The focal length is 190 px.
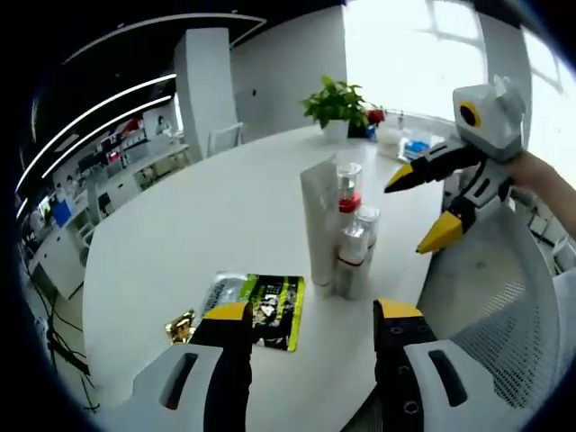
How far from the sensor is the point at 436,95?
4.363 ft

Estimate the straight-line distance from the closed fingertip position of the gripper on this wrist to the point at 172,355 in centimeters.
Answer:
9.2

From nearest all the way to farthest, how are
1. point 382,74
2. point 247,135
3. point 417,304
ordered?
point 417,304
point 382,74
point 247,135

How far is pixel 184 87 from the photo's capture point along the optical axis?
63.87 inches

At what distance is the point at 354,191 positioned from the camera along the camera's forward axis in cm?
21.7

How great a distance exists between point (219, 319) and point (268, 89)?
3.048 m

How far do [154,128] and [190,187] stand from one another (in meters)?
4.919

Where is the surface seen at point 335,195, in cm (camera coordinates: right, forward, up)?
(2.9, 18.7, 2.5)

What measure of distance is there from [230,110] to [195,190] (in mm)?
2296

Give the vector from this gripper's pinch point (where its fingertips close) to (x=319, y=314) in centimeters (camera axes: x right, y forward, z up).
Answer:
(2.1, 11.0, -7.4)

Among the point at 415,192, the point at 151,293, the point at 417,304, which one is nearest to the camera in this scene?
the point at 417,304

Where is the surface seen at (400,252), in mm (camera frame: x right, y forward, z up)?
(169, 306, -55)

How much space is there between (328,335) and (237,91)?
3509 millimetres

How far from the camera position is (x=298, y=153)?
82.9 centimetres

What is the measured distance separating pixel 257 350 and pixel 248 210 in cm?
34.0

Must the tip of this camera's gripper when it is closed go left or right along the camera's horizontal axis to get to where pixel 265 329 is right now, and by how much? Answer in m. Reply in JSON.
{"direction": "left", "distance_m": 0.050}

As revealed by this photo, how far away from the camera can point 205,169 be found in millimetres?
813

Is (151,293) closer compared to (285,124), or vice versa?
(151,293)

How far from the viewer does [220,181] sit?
2.132 feet

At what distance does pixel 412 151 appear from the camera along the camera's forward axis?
0.721m

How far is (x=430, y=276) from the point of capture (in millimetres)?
257

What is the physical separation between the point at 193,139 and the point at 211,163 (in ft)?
5.793

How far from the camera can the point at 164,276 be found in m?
0.294

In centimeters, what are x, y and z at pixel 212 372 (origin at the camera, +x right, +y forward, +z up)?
(-3.4, 4.7, -5.5)

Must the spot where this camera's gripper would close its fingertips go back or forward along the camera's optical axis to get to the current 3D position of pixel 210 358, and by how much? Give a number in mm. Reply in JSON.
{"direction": "back", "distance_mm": 70}

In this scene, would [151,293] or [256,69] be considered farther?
[256,69]
